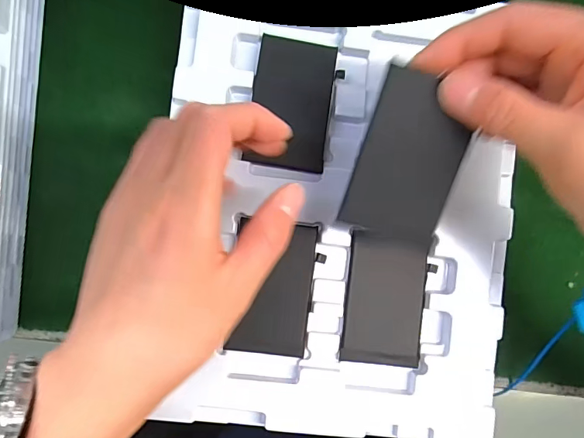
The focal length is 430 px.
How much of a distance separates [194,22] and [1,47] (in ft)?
0.381

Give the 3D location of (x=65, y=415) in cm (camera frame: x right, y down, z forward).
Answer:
(-9.4, 8.2, 18.0)

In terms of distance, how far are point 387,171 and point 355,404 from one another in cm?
14.7

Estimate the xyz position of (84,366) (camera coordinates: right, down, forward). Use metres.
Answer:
(-0.084, 0.060, 0.176)

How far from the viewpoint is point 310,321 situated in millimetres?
279

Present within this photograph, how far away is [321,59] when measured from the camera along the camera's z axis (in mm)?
274

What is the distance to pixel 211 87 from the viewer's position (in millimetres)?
264

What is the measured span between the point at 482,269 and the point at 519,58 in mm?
134

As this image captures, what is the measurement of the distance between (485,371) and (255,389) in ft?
0.463

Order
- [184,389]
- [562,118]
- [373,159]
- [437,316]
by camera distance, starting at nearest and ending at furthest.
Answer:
1. [562,118]
2. [373,159]
3. [184,389]
4. [437,316]

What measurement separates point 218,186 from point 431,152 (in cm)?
10.0

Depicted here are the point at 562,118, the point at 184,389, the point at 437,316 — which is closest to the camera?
the point at 562,118

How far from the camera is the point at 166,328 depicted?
173 mm

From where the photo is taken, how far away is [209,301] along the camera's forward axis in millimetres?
180

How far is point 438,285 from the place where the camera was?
271 mm

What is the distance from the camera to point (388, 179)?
8.18 inches

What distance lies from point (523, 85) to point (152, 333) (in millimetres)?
181

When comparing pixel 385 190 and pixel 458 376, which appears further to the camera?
pixel 458 376

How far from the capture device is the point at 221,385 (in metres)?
0.258

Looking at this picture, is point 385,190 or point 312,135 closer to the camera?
point 385,190

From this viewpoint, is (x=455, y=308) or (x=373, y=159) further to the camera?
(x=455, y=308)

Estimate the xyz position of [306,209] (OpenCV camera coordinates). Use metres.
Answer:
(0.009, -0.006, 0.267)

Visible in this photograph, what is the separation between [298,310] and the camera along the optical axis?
266 mm
